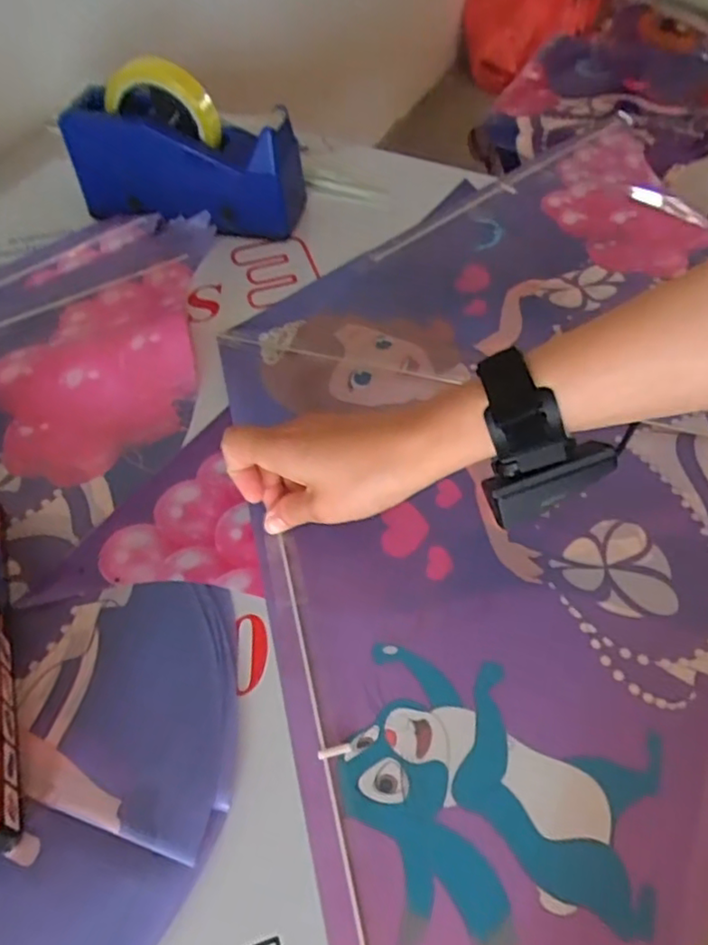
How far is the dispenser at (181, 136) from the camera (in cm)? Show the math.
Edge pixels: (59, 129), (301, 157)
Actual span ≈ 22.1 cm
Apparent span = √((301 - 59)² + (157 - 129)²) = 244 px
Focal length ≈ 630 px
Depth = focal length · actual span / apparent span = 630 · 22.1 / 244 = 57.1 cm
